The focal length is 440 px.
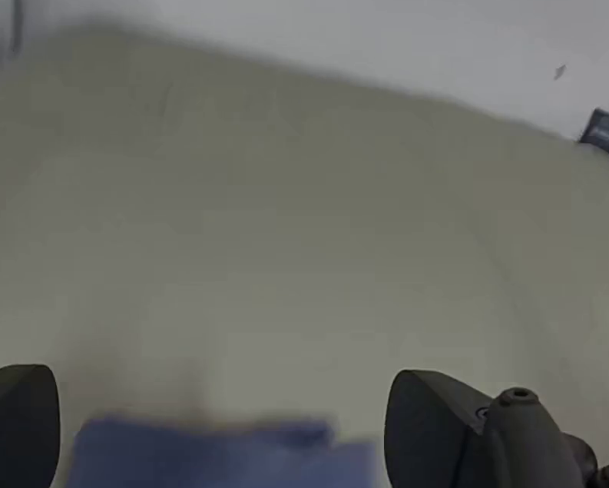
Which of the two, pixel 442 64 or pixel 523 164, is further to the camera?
pixel 442 64

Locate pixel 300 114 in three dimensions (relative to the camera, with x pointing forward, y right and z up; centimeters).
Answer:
(83.4, -0.4, 25.3)

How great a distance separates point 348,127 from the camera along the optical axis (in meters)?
0.84

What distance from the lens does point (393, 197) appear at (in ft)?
2.22

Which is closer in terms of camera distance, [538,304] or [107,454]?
[107,454]

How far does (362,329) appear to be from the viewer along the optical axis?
1.515ft

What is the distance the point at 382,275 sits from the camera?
1.751 feet

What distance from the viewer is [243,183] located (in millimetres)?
599

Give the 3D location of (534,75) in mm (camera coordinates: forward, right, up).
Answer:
(1154, 717, 477)

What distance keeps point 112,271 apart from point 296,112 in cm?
53.8

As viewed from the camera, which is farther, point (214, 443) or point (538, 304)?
point (538, 304)

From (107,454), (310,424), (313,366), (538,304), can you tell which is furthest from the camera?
(538,304)

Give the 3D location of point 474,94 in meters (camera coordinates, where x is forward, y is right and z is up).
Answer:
(1.186, 0.517, 0.422)

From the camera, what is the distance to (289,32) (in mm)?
1045

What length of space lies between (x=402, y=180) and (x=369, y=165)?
61 mm

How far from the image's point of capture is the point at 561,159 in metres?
1.08

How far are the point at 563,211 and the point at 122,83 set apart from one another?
3.049 feet

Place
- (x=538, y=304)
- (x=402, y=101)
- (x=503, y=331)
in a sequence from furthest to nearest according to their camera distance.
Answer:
(x=402, y=101) > (x=538, y=304) > (x=503, y=331)

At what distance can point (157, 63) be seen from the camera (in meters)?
0.87

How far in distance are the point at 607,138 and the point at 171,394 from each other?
1.61 meters

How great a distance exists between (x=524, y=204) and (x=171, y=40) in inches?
37.01

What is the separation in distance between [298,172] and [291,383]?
35.8cm

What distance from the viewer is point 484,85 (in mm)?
1170
